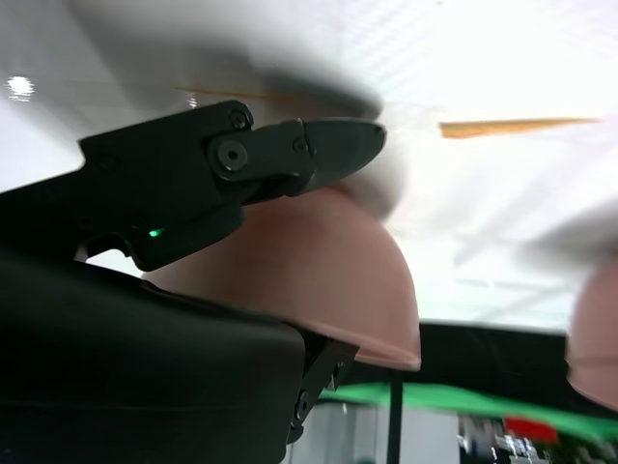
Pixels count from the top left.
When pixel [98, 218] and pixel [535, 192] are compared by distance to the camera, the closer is pixel [98, 218].
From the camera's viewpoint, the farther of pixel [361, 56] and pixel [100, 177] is pixel [361, 56].
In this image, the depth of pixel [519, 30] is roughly 9.3 cm.
